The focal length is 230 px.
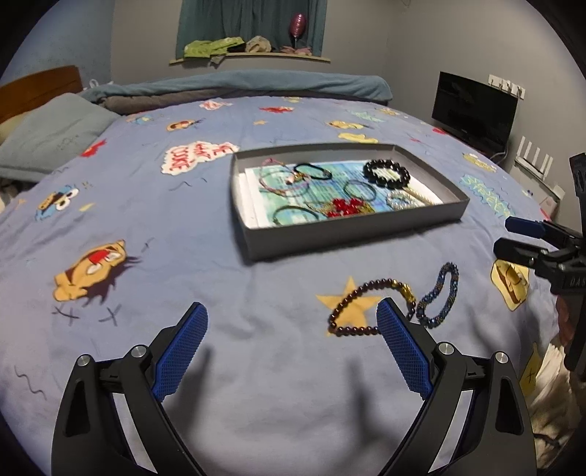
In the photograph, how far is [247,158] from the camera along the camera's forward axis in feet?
1.04

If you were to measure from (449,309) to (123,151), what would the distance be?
2.174 feet

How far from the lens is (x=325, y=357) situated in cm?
13.7

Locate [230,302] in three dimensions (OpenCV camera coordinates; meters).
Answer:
(-0.046, 0.045, 0.161)

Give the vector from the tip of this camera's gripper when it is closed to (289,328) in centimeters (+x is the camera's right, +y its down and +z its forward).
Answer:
(-0.2, 2.6, 1.9)

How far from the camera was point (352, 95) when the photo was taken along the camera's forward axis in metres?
1.05

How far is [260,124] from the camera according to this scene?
0.55 meters

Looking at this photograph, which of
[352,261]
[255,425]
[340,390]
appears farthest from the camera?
[352,261]

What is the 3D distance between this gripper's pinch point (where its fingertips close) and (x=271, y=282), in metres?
0.05

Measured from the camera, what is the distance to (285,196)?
272 millimetres

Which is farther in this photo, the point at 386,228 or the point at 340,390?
the point at 386,228

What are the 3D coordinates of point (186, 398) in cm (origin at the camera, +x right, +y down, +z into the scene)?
(-6.6, 9.7, 10.4)

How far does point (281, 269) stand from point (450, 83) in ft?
6.31

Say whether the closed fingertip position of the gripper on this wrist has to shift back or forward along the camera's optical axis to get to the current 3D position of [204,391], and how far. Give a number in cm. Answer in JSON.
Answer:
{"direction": "back", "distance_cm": 2.0}

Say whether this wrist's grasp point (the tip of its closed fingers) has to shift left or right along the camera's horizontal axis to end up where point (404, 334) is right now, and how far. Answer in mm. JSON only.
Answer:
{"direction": "right", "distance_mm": 47}

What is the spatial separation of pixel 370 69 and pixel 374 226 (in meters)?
2.72

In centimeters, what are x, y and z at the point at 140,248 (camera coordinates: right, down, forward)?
(-16.0, 0.7, 19.9)

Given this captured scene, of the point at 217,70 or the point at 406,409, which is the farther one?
the point at 217,70

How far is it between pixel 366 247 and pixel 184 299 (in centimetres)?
16.7

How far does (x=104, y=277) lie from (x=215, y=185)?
18.8 centimetres

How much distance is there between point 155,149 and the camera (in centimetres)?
40.5

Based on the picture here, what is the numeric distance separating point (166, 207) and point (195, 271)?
124 mm

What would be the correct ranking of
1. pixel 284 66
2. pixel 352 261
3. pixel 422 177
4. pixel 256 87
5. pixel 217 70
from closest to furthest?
pixel 352 261 → pixel 422 177 → pixel 256 87 → pixel 217 70 → pixel 284 66

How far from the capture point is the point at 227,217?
0.789ft

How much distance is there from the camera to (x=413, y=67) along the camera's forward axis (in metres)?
1.44

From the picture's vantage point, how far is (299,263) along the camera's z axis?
19.2 centimetres

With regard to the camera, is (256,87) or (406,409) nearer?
(406,409)
